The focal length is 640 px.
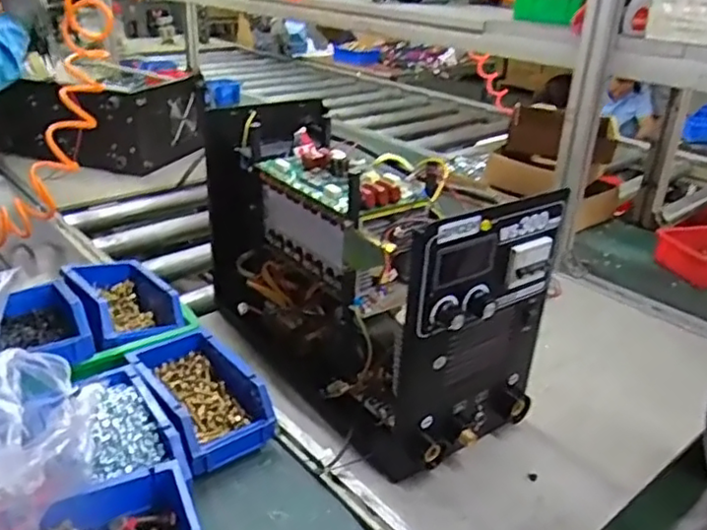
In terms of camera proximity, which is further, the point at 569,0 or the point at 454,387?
the point at 569,0

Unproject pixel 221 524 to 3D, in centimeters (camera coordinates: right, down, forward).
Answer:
(-12.5, 24.6, 60.1)

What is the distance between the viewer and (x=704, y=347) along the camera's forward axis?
948 mm

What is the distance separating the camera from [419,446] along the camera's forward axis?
665mm

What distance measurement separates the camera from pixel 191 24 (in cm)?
240.4

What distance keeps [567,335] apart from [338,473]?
0.467 meters

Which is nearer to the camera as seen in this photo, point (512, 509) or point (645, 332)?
point (512, 509)

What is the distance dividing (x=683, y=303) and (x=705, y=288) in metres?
0.077

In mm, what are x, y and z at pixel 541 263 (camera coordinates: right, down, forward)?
(189, -1, 641)

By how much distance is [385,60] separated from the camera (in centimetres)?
261.6

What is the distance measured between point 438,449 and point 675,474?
97.8 centimetres

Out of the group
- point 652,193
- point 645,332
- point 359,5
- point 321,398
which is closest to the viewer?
point 321,398

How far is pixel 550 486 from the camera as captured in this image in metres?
0.676

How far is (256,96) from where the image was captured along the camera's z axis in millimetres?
2172

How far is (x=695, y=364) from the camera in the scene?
0.951 meters

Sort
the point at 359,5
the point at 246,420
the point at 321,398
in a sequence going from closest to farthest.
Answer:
the point at 246,420
the point at 321,398
the point at 359,5

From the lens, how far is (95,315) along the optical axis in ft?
2.354

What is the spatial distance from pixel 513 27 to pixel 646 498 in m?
1.086

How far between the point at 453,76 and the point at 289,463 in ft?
7.483

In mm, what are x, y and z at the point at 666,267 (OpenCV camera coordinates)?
(560, 4, 1137)

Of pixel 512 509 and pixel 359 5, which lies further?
pixel 359 5

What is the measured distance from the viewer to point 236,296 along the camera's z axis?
93.6cm

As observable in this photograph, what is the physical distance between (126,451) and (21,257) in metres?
0.636
